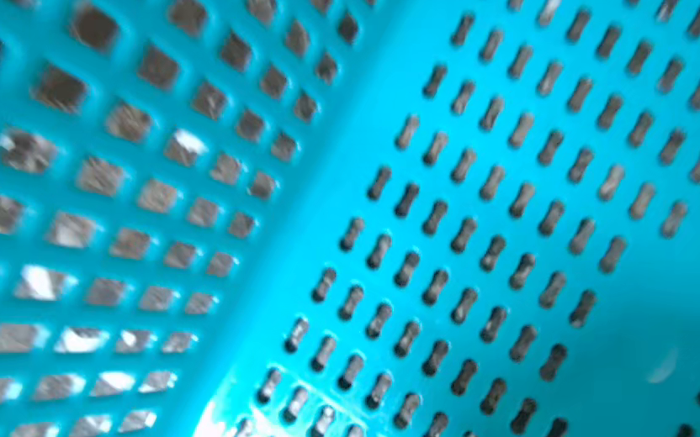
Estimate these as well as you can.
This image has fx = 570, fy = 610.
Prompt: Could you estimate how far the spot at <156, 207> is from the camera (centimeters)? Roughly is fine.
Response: 13

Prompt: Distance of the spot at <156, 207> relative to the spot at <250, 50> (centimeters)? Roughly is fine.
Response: 4

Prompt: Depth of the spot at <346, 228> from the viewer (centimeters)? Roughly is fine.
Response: 16

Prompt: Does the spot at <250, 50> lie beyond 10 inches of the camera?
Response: No

